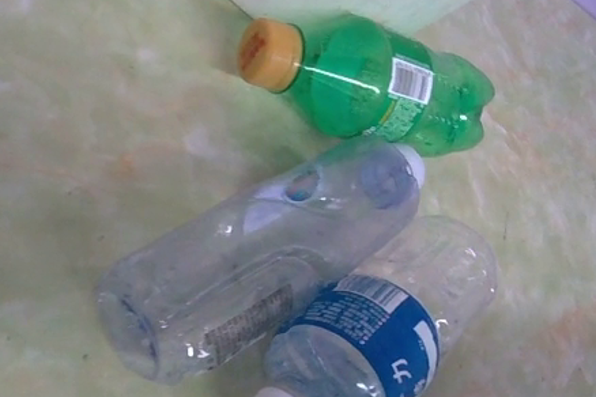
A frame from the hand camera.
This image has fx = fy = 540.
Counting the green bottle at [359, 78] and the labelled bottle at [204, 291], how many lie further right in the image than the labelled bottle at [204, 291]: one or none?
1: none 2: one
-> 2
If the labelled bottle at [204, 291] were shoved to the right across the picture, would it head toward the middle or the edge?
1: the edge 2: the middle
-> 2
